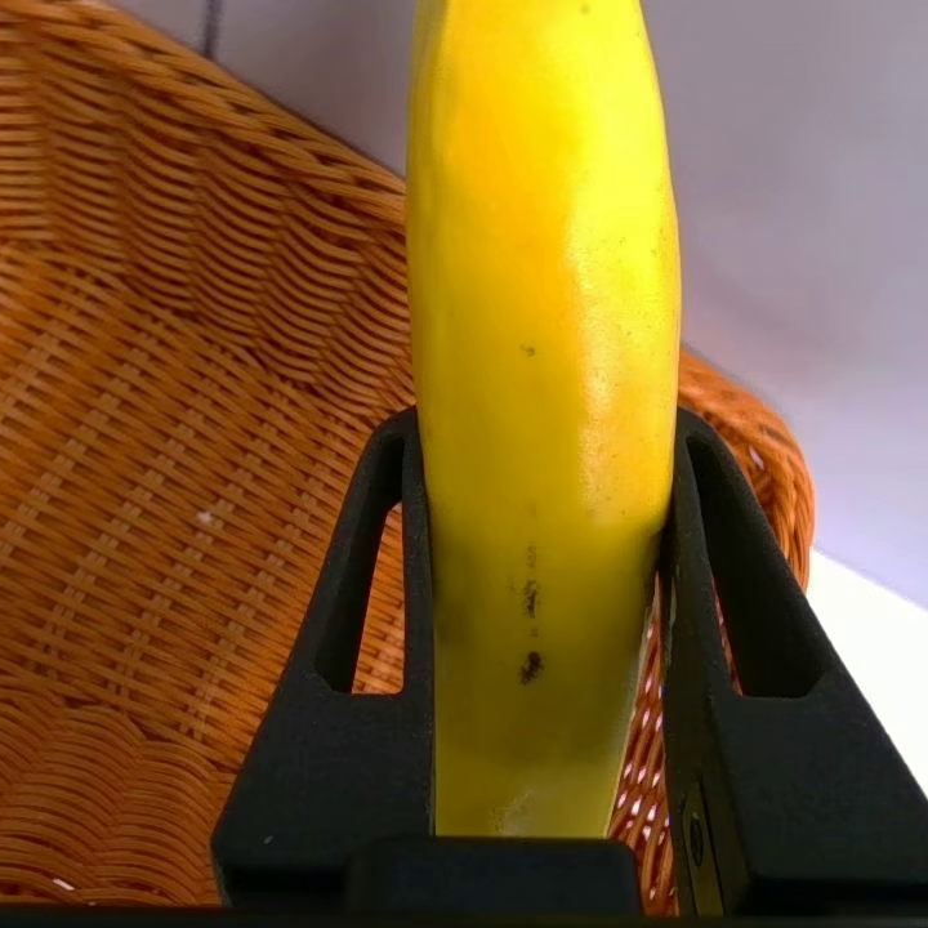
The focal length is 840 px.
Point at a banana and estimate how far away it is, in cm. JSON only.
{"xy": [541, 210], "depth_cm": 8.6}
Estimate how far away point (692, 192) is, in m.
0.194
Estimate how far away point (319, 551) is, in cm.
26.9
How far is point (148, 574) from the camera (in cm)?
25.1
